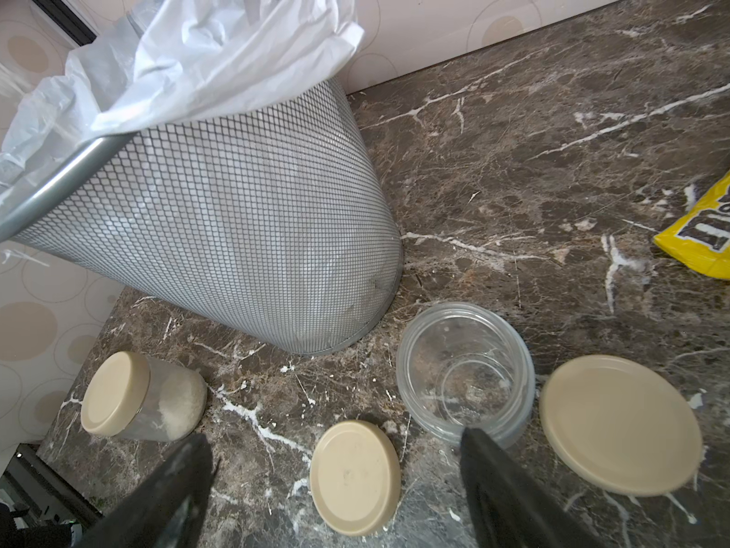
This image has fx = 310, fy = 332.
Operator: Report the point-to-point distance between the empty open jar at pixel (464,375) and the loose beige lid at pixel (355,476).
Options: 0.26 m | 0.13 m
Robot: 0.13 m
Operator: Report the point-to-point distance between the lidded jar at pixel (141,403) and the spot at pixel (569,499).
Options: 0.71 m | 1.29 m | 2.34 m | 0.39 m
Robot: 0.39 m
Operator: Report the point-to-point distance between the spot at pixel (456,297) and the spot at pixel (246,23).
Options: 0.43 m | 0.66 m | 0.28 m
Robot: 0.28 m
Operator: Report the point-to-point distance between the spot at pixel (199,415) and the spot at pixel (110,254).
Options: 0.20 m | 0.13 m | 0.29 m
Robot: 0.29 m
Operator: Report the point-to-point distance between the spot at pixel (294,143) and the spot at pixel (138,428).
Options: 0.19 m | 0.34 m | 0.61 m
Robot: 0.34 m
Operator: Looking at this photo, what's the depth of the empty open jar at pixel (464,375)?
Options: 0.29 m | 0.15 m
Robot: 0.29 m
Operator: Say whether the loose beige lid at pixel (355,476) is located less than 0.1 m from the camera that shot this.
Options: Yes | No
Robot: No
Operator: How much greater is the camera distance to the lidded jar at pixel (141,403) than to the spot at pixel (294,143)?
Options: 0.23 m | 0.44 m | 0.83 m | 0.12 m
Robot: 0.12 m
